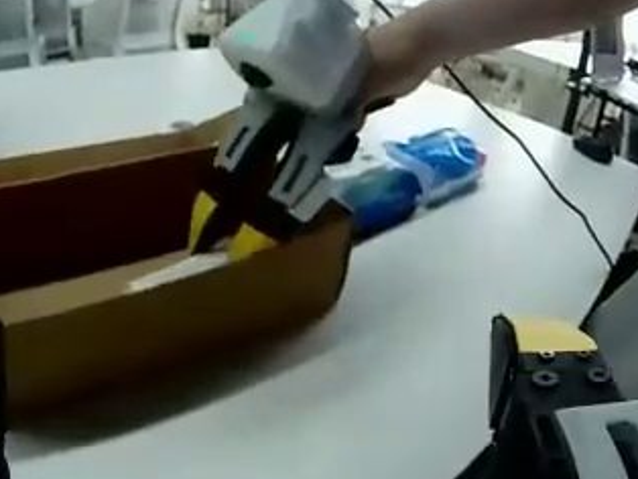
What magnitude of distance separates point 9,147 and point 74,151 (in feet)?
0.616

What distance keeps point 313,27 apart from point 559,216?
0.464 meters

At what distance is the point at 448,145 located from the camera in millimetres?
536

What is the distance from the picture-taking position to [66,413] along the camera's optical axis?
0.230 metres

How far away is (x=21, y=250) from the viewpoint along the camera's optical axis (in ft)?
0.979

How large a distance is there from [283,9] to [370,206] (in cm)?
25.5

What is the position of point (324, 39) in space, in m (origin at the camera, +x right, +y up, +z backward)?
(0.005, 0.108, -0.217)

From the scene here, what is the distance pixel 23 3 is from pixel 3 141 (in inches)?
76.99

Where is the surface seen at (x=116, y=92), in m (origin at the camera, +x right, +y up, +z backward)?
(-0.400, 0.283, -0.749)

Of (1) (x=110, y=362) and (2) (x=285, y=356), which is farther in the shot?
(2) (x=285, y=356)

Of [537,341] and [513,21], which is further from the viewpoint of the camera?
[513,21]

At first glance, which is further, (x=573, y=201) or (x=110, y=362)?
(x=573, y=201)

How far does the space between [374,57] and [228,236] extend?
0.532 feet

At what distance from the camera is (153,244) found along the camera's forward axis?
1.246 feet

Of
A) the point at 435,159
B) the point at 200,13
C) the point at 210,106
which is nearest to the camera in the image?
the point at 435,159

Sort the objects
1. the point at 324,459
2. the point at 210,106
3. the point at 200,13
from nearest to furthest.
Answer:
the point at 324,459
the point at 210,106
the point at 200,13

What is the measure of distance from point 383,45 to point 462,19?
0.064 metres

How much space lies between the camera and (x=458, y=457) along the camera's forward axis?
0.817ft

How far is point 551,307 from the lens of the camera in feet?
1.229

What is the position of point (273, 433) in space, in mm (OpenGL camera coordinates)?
(-24, -126, -256)

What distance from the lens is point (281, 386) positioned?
11.32 inches

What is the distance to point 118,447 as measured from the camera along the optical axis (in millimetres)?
223

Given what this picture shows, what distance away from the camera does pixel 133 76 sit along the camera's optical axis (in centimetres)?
85.5
